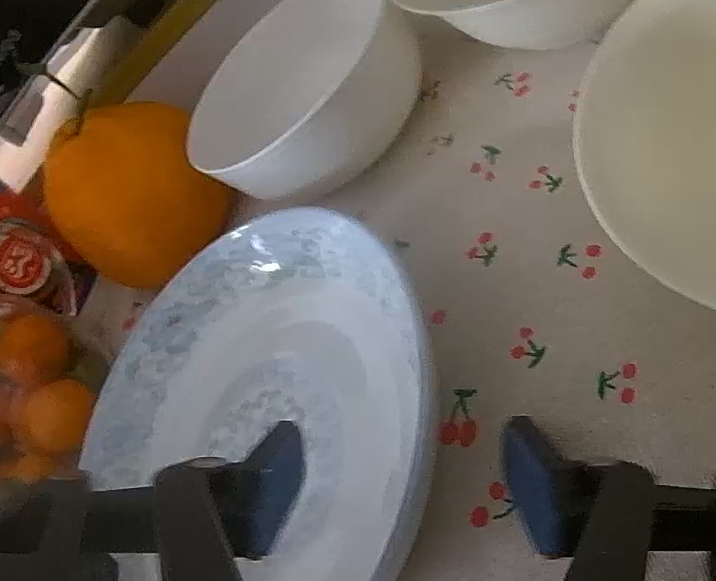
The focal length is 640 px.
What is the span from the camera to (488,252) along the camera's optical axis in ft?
0.658

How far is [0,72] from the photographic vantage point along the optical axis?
0.275 meters

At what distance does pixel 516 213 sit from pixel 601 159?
62mm

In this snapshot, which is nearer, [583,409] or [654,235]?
[654,235]

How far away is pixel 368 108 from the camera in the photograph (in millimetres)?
229

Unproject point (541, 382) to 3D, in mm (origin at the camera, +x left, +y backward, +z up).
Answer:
(-49, -167, -25)

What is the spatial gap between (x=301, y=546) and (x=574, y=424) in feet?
0.298

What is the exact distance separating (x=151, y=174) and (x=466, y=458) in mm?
193

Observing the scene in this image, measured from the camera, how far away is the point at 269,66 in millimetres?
292

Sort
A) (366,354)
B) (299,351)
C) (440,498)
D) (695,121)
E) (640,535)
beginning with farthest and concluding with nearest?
(299,351) → (366,354) → (440,498) → (695,121) → (640,535)

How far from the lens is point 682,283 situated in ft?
0.358

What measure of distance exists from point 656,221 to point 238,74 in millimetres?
222

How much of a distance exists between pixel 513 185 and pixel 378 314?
6.1 cm

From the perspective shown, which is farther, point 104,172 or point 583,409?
point 104,172

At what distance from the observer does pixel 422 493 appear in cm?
14.8

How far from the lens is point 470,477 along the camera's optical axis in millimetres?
169

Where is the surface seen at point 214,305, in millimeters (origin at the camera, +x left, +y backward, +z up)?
(59, -262, -6)

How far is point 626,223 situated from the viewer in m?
0.127

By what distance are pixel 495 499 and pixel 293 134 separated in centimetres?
13.8

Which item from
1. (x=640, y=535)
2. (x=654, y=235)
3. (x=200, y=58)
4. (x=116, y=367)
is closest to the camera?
(x=640, y=535)

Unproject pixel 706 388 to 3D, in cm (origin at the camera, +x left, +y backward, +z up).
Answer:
(-8.1, -13.5, -2.3)

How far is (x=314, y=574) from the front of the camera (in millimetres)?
178

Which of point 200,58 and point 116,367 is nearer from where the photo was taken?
point 116,367
